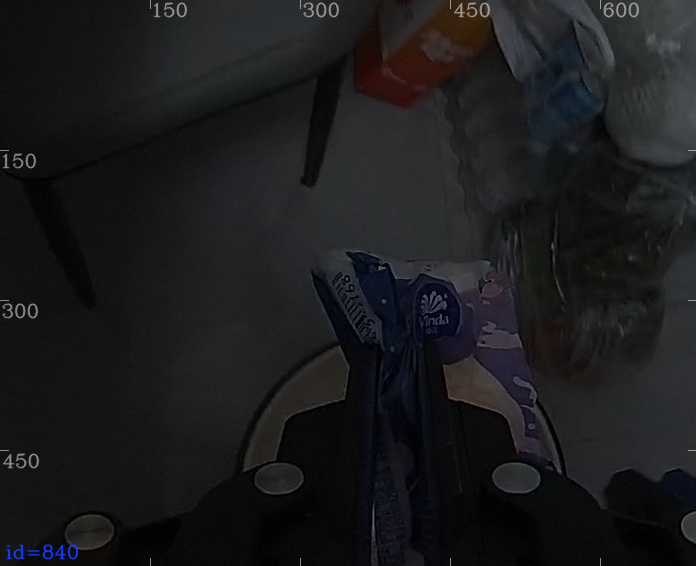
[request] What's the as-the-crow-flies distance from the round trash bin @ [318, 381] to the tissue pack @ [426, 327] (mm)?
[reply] 294 mm
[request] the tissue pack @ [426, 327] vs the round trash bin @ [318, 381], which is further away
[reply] The round trash bin
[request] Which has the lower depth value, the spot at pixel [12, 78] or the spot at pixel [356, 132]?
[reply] The spot at pixel [12, 78]
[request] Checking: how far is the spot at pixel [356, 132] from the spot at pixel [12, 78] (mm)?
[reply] 658 mm
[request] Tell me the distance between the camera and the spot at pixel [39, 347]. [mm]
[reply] 775 mm
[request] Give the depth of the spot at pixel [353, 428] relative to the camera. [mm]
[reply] 98 mm
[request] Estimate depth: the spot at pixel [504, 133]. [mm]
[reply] 878 mm
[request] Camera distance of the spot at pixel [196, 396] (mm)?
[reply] 811 mm
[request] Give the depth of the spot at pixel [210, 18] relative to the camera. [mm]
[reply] 472 mm
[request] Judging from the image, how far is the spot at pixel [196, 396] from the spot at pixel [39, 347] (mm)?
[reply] 233 mm
